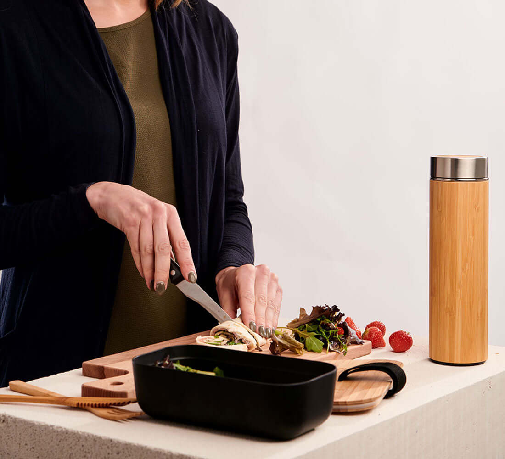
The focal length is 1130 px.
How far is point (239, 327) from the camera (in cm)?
127.2
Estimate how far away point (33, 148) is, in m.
1.313
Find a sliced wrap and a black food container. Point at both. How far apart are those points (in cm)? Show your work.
Sliced wrap: at (232, 337), depth: about 126.4 cm
Black food container: at (236, 393), depth: about 96.7 cm
Offset in the image plane: about 2.1 cm
Depth offset = 126.4 - 96.7 = 29.7 cm
Distance = sqrt(offset in the image plane^2 + depth offset^2) = sqrt(2.1^2 + 29.7^2) = 29.8 cm
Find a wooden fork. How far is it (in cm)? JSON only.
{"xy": [95, 410], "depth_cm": 105.4}
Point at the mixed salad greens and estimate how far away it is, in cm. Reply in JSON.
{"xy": [315, 333], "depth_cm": 128.9}
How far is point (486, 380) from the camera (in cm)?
118.5
